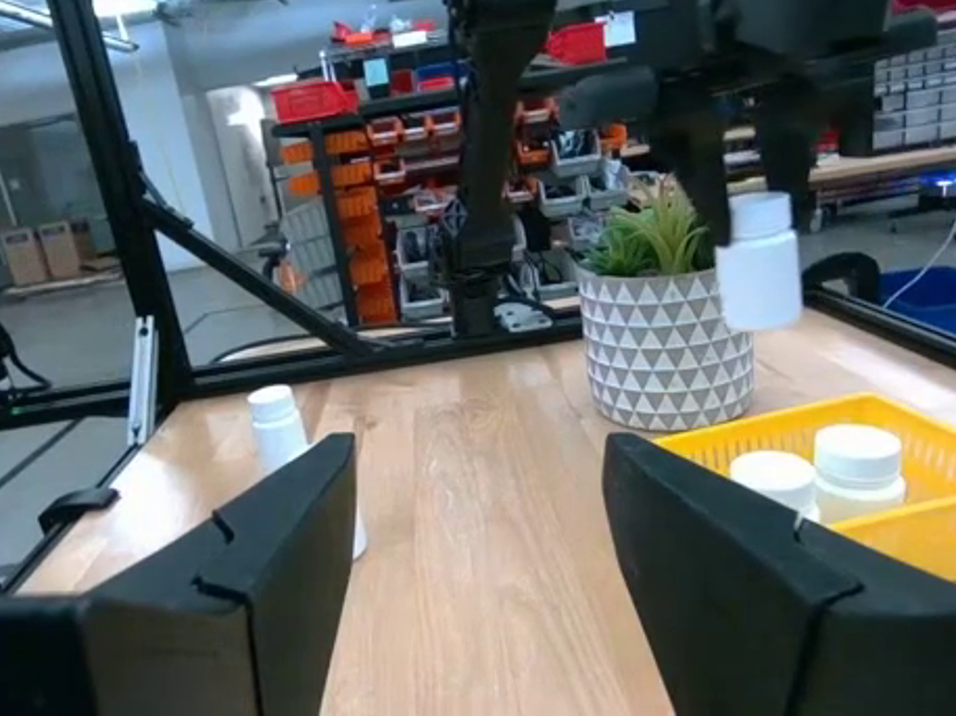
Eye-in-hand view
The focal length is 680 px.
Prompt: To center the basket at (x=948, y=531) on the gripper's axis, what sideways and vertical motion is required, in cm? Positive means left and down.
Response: [-23.8, 13.6]

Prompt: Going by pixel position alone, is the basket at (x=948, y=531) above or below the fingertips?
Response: below

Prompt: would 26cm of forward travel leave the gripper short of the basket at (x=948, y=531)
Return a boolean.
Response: false

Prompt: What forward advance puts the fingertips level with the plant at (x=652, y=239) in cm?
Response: 40.6

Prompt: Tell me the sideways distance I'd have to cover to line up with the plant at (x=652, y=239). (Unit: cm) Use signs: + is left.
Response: -16.6

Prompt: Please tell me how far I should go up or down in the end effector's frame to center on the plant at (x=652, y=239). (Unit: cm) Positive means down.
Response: 4.9

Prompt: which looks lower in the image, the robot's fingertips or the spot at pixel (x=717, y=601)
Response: the spot at pixel (x=717, y=601)

